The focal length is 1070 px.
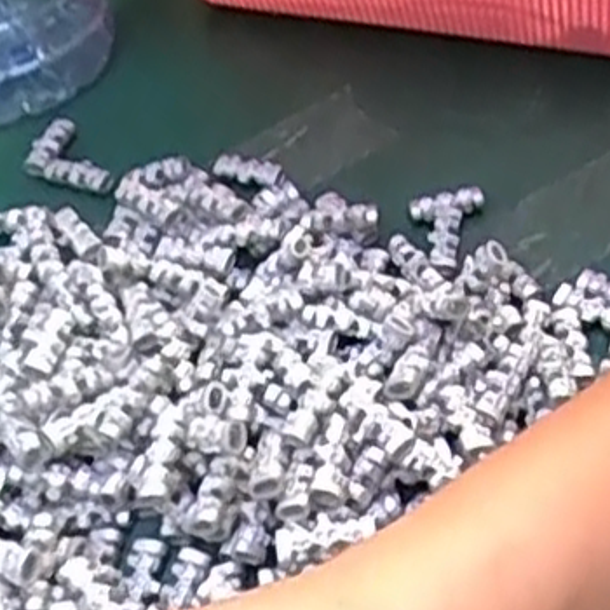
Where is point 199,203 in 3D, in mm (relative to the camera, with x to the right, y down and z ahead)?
(-41, -41, 430)

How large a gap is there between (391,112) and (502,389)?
168 mm

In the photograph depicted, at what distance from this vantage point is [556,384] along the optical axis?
0.351 m

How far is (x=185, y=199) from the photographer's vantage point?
0.433 m

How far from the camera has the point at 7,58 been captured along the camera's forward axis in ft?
1.637

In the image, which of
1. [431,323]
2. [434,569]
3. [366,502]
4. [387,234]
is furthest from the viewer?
[387,234]

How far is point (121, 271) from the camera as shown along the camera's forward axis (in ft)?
1.363

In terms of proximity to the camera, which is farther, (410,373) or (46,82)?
(46,82)

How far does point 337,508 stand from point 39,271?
0.164m

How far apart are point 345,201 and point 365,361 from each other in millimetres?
87

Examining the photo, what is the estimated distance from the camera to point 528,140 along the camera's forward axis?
44.4 centimetres

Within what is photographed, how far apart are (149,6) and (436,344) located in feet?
0.840

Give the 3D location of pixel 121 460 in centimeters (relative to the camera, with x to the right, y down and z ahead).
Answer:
(-5.9, 5.1, 36.3)

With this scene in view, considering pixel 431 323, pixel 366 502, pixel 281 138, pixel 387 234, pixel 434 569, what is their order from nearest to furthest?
pixel 434 569 → pixel 366 502 → pixel 431 323 → pixel 387 234 → pixel 281 138

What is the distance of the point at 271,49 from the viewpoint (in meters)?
0.515

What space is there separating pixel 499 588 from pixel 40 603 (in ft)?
0.518

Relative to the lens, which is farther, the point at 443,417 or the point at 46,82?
the point at 46,82

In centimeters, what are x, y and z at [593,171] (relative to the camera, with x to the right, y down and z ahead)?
(11.8, -5.5, 42.7)

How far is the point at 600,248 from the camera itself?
405 mm

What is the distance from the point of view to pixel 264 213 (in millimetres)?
425

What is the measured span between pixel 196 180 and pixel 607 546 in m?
0.257

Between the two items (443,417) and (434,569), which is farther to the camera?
(443,417)

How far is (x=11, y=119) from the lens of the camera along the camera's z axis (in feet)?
1.664
